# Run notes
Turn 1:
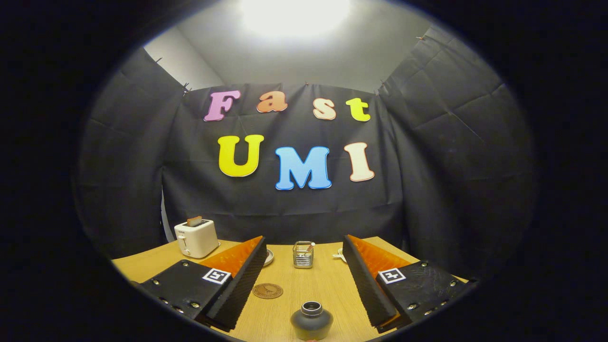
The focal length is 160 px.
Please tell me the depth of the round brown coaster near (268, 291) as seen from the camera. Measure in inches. 12.5 inches
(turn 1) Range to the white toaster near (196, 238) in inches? 18.8 inches
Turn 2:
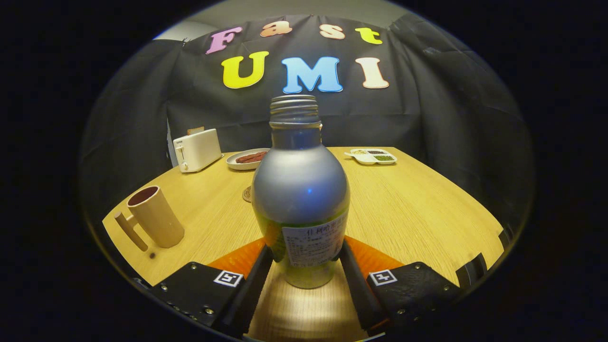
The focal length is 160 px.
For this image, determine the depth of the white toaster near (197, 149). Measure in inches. 19.9 inches
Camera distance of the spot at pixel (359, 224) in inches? 8.0 inches
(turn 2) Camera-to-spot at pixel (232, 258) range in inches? 3.6 inches
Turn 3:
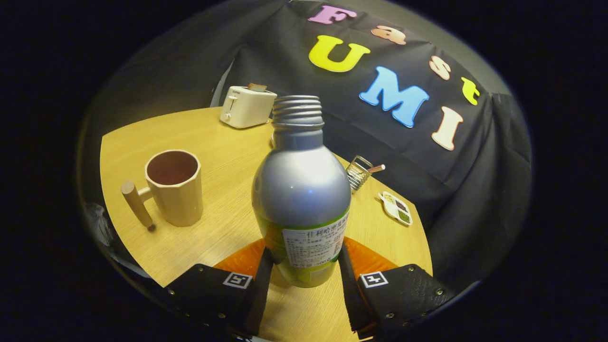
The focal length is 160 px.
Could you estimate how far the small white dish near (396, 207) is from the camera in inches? 18.1 inches
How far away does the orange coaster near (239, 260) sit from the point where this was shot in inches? 3.6 inches
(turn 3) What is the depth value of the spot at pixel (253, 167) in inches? 15.1 inches
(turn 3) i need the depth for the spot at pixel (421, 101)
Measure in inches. 21.1 inches
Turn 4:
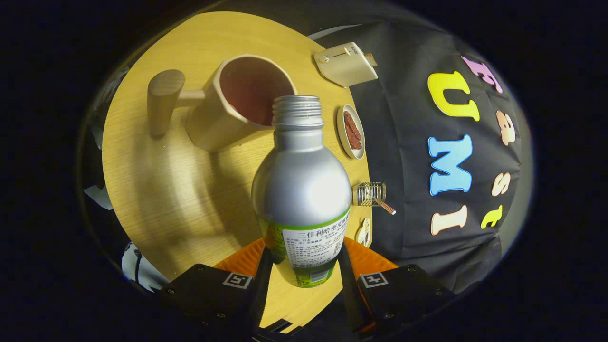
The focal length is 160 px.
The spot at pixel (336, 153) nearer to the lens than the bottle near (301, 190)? no
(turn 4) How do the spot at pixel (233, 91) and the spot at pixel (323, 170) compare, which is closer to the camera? the spot at pixel (323, 170)
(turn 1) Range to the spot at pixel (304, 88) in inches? 40.3 inches
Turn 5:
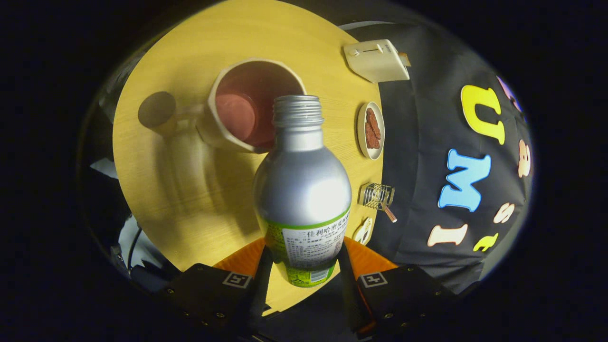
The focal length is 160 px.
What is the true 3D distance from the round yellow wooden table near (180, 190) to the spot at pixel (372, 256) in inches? 9.0 inches
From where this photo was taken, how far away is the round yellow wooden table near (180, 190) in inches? 6.0 inches
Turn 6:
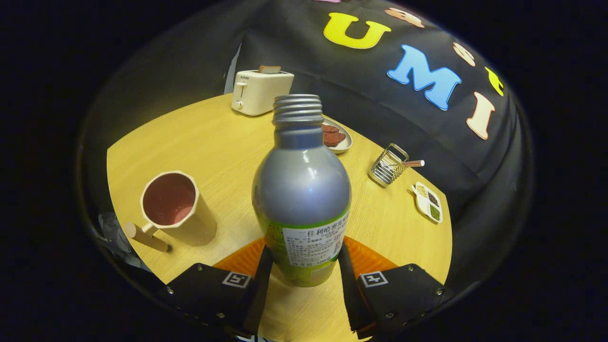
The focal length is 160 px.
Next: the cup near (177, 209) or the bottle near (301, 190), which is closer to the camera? the bottle
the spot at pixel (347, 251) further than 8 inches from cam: no
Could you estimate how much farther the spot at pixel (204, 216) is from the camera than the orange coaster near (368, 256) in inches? 2.2 inches
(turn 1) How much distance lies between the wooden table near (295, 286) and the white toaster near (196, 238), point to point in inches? 17.7 inches
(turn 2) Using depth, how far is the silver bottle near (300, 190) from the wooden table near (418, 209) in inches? 9.2 inches
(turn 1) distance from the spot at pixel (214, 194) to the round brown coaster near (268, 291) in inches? 31.3 inches
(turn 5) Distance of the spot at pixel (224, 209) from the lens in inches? 7.8 inches
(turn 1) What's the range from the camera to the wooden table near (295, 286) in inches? 14.4 inches
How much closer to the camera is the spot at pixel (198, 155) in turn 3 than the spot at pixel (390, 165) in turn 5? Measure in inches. 15.5 inches
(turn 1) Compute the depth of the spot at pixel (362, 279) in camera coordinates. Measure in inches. 3.0 inches
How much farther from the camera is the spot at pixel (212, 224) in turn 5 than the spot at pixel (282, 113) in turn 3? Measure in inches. 4.4 inches
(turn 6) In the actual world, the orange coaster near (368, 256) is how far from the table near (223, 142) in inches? 16.0 inches
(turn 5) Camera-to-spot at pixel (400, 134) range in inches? 25.1 inches
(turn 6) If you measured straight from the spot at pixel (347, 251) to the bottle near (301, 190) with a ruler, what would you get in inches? 3.2 inches
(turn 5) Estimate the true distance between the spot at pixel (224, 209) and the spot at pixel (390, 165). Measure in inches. 30.1 inches
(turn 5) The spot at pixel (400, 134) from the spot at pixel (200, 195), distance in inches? 31.8 inches
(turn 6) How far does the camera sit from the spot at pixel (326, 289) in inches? 6.9 inches
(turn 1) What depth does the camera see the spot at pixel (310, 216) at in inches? 33.7 inches
